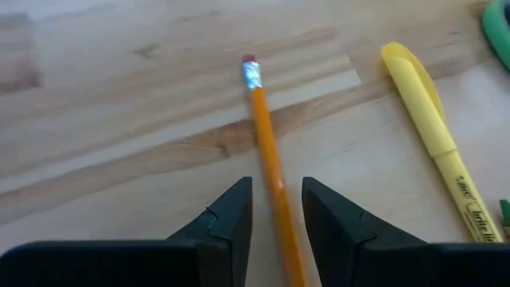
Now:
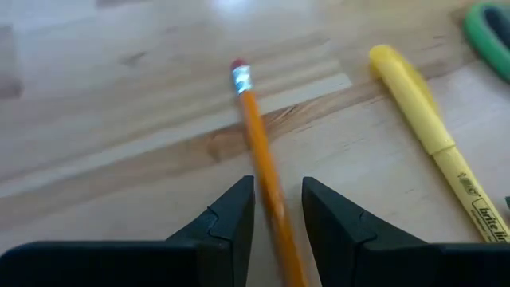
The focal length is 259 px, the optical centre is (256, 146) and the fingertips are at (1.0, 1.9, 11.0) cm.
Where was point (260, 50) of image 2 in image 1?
[271, 45]
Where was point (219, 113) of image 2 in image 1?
[229, 108]
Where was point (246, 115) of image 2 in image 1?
[254, 111]
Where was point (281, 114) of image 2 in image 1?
[290, 111]
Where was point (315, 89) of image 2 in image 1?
[325, 86]
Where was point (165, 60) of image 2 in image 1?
[177, 53]
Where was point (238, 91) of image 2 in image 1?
[248, 87]
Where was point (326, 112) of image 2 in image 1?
[334, 110]
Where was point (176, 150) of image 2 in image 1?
[186, 144]
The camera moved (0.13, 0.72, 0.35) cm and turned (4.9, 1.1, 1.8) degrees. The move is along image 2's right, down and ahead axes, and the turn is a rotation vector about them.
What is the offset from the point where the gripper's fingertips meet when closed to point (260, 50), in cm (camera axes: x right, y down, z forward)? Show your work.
Match in image 1: (271, 45)
Lens distortion: small
With the camera's turn undone = (271, 45) rotated by (-4.9, -1.1, -1.8) degrees = (263, 69)
Shift in y = 69 - 50 = 19 px
Pixels from centre = 69 - 146 = -77 px
Depth = (focal length * move down - pixels from centre * move ahead) / shift = (259 * 0.72 - (-77) * 0.35) / 19 = (186.48 - (-26.95)) / 19 = 213.43 / 19 = 11.2 cm
Right of the camera = (x - centre x) * depth / focal length = (260 - 256) * 11.2 / 259 = 0.2 cm
Down from the camera = (y - centre y) * depth / focal length = (50 - 146) * 11.2 / 259 = -4.2 cm
Offset = (right, down, depth) - fingertips = (0.2, -4.2, 11.2) - (1.0, 1.9, 11.0) = (-0.8, -6.1, 0.2) cm
Between the fingers? no
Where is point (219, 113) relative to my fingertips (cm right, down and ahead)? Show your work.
Match in image 1: (229, 108)
Lens distortion: small
With the camera's turn undone = (229, 108) rotated by (-4.9, -1.1, -1.8) degrees = (223, 131)
Shift in y = 131 - 113 = 18 px
Pixels from centre = 131 - 146 = -15 px
Depth = (focal length * move down - pixels from centre * move ahead) / shift = (259 * 0.72 - (-15) * 0.35) / 18 = (186.48 - (-5.25)) / 18 = 191.73 / 18 = 10.7 cm
Right of the camera = (x - centre x) * depth / focal length = (219 - 256) * 10.7 / 259 = -1.5 cm
Down from the camera = (y - centre y) * depth / focal length = (113 - 146) * 10.7 / 259 = -1.4 cm
Offset = (right, down, depth) - fingertips = (-1.5, -1.4, 10.7) - (1.0, 1.9, 11.0) = (-2.5, -3.3, -0.3) cm
Between the fingers? no
